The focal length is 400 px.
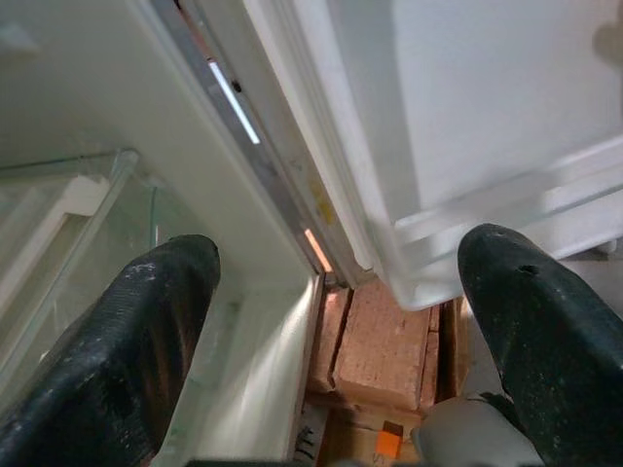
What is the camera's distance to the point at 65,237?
0.27 m

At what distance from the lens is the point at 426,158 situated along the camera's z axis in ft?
1.06

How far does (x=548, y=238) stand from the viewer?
0.30 metres

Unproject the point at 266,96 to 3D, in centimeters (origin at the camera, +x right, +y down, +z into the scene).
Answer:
(-3.4, -9.9, 28.4)

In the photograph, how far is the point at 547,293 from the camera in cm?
6.9

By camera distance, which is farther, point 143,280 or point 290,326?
point 290,326

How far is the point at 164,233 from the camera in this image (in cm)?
36.6

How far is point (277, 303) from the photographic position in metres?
0.46

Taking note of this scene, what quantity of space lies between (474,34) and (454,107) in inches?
2.06

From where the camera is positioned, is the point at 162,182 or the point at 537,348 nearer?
the point at 537,348

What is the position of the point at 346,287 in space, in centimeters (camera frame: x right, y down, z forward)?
(4.0, 6.5, 48.2)

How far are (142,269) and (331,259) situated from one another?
358 millimetres

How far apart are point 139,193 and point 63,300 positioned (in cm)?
10.8

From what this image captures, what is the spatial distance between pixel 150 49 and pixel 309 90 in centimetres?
11.9

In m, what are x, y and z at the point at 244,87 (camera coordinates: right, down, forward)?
(-0.047, -0.102, 0.273)

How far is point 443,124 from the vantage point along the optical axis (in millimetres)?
301

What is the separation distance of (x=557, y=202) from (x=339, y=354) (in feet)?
0.92

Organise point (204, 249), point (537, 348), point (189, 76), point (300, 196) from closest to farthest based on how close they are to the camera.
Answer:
point (537, 348)
point (204, 249)
point (189, 76)
point (300, 196)

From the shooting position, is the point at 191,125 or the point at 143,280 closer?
the point at 143,280

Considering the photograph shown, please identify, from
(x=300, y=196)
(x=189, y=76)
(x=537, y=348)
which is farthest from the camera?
(x=300, y=196)

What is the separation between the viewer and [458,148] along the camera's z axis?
321mm

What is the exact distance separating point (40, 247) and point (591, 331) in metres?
0.29

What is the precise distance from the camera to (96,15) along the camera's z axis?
0.734 feet
